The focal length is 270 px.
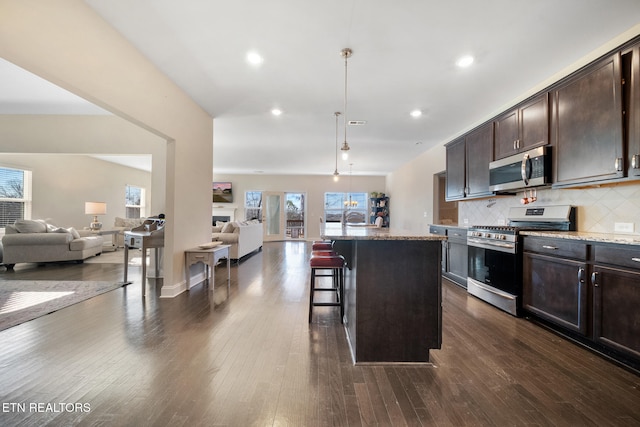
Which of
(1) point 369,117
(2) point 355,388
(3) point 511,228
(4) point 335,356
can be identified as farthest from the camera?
(1) point 369,117

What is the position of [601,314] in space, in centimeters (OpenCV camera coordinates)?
(214, 77, 202)

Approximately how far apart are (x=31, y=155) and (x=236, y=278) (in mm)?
6132

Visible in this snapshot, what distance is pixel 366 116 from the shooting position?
4133mm

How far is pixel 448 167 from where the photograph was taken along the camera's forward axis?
185 inches

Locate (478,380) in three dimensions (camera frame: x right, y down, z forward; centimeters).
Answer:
(104, 110, 174)

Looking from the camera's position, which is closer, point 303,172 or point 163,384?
point 163,384

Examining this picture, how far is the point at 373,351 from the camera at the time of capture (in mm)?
1948

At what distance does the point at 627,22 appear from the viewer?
2.07 m

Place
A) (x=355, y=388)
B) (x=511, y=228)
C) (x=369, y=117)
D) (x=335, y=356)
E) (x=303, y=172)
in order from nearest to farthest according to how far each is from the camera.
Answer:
1. (x=355, y=388)
2. (x=335, y=356)
3. (x=511, y=228)
4. (x=369, y=117)
5. (x=303, y=172)

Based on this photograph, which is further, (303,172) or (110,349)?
(303,172)

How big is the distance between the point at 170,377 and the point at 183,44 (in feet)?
8.99

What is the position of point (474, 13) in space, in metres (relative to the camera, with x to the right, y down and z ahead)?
(1.17, -1.52, 2.01)

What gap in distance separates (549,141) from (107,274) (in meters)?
6.55

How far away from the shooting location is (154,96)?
9.48ft

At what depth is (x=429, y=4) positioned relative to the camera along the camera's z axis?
193 cm

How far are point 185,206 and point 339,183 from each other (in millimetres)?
7433

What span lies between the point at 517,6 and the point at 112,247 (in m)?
9.31

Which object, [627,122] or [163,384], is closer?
[163,384]

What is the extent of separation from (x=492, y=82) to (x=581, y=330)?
102 inches

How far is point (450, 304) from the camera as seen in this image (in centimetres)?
324

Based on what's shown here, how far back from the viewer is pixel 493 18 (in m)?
2.06

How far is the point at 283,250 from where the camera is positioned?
7.78 m
